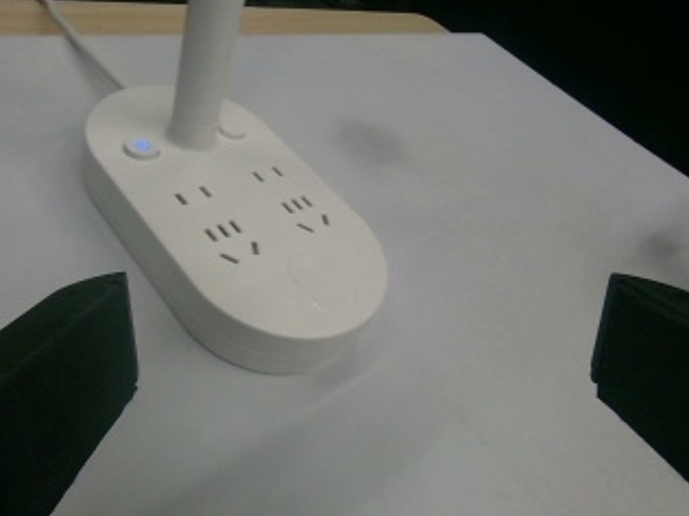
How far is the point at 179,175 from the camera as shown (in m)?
0.215

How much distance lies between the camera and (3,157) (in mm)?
225

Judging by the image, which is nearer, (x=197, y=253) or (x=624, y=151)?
(x=197, y=253)

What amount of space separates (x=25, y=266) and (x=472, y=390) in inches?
8.39

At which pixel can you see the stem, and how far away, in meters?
(201,62), 0.199 meters

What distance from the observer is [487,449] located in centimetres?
21.9

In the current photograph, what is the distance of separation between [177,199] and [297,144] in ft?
0.438

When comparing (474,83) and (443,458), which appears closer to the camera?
(443,458)

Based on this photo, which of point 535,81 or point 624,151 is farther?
point 535,81

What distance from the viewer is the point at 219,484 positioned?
168 millimetres

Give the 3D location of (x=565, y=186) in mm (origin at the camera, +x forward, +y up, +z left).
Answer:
(427, 64, -195)

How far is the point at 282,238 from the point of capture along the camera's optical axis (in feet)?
0.698

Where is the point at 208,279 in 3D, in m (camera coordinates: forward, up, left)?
(0.184, -0.009, 0.054)

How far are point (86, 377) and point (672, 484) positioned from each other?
0.286 meters

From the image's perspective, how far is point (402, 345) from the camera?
0.242 meters

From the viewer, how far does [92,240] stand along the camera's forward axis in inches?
8.37

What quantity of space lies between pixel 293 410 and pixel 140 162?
13.1 centimetres

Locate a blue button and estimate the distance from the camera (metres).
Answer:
(142, 146), 0.215 metres

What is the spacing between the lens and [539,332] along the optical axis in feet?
0.939
